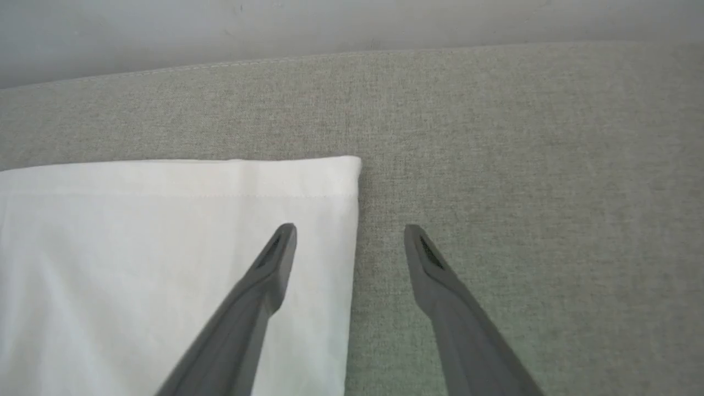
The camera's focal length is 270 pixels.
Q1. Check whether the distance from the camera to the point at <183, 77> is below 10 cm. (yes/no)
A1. No

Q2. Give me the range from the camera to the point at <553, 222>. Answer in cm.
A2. Approximately 12.6 cm

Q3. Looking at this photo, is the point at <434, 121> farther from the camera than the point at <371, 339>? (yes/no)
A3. Yes

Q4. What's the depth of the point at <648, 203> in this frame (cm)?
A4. Approximately 12.6 cm

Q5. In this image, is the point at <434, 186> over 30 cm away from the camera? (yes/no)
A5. No

